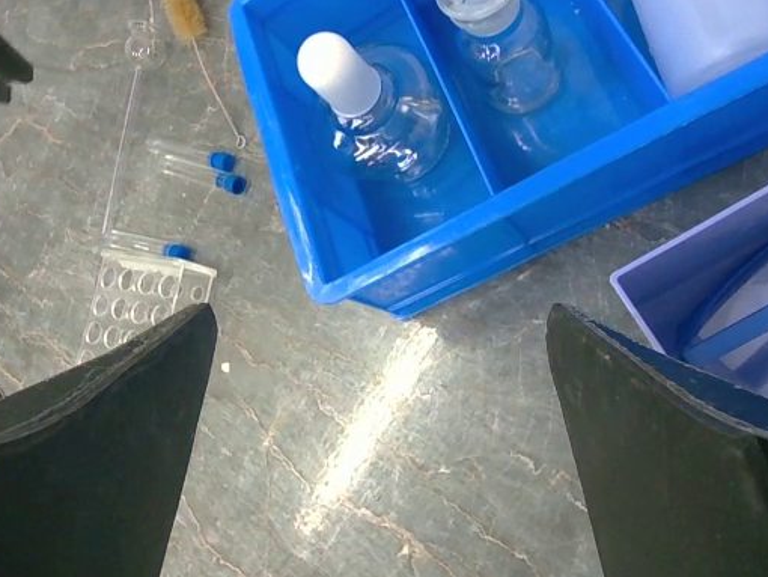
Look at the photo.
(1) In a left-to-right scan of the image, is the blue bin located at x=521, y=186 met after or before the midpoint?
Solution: after
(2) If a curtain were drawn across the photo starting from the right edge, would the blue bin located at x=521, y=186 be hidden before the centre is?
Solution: yes
